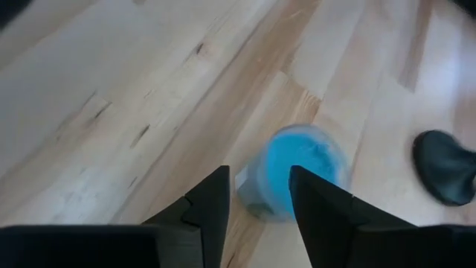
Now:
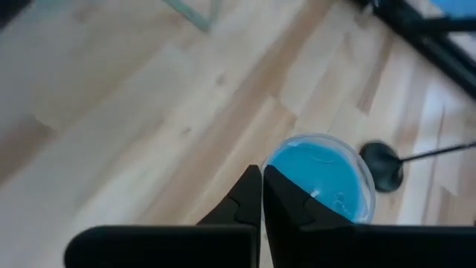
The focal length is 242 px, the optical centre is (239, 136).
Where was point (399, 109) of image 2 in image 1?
[455, 84]
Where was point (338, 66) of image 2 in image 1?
[367, 29]
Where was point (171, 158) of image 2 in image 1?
[117, 180]
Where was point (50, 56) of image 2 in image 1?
out of view
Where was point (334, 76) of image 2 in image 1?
[364, 42]
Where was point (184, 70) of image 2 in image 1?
[140, 36]
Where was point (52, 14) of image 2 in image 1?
out of view
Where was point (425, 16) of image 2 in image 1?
out of view
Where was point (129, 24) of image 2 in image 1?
out of view
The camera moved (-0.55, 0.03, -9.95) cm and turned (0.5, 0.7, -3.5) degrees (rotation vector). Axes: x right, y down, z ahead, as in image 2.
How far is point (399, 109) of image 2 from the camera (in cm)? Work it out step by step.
Match in image 1: (455, 84)
Lens distortion: small
Without the rotation = (455, 84) rotated by (-0.5, -0.7, 3.5) degrees = (452, 100)
Parallax in x = 452 - 399 = 53 px
Pixels from centre = 452 - 239 = 213 px
Depth = (focal length · move right - pixels from centre · move ahead) / parallax = (242 · (-0.55) - 213 · (-9.95)) / 53 = (-133.1 - (-2119.35)) / 53 = 1986.25 / 53 = 37.5 cm
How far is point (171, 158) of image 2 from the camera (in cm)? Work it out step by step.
Match in image 1: (117, 180)
Lens distortion: small
Without the rotation = (117, 180) rotated by (-0.5, -0.7, 3.5) degrees = (111, 175)
Parallax in x = 111 - 171 = -60 px
Pixels from centre = 111 - 239 = -128 px
Depth = (focal length · move right - pixels from centre · move ahead) / parallax = (242 · (-0.55) - (-128) · (-9.95)) / (-60) = (-133.1 - 1273.6) / (-60) = -1406.7 / (-60) = 23.4 cm
